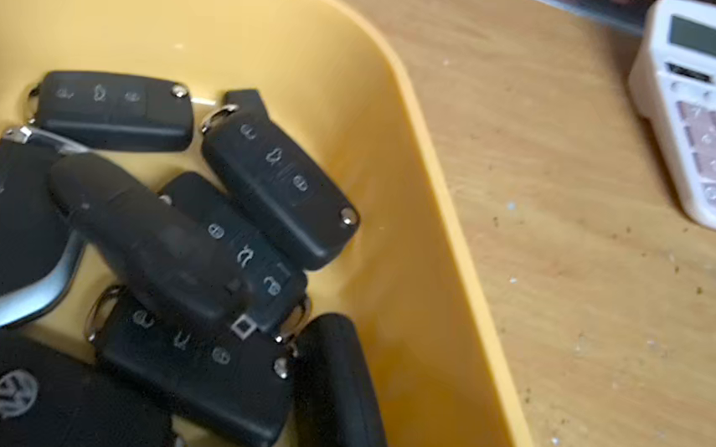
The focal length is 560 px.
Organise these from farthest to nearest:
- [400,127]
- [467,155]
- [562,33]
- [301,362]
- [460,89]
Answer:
[562,33] → [460,89] → [467,155] → [400,127] → [301,362]

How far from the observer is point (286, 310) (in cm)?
20.8

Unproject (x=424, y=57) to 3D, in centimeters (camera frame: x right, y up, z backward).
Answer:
(3.8, 9.5, -35.9)

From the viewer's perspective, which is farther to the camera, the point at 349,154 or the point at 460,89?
the point at 460,89

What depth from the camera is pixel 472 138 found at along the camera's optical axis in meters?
0.33

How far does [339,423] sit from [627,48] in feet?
1.25

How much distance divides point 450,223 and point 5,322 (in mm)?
142

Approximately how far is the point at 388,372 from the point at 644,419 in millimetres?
133

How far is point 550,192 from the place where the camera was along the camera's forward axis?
1.094 feet

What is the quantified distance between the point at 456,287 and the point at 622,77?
1.022ft

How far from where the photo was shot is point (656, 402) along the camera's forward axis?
0.935 ft

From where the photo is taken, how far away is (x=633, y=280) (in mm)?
322

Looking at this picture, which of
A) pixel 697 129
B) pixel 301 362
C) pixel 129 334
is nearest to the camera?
pixel 129 334

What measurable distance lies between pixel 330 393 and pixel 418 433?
26 mm

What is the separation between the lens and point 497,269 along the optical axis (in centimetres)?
28.6

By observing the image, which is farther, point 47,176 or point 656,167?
point 656,167

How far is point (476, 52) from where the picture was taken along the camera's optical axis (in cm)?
38.3

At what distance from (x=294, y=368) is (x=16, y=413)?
88 mm

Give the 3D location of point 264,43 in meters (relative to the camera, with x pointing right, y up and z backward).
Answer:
(-0.043, 0.078, -0.255)

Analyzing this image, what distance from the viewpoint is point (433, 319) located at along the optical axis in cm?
18.4

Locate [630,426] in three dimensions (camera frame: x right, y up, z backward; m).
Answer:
(0.104, -0.075, -0.271)

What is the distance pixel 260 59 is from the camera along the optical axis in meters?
0.26
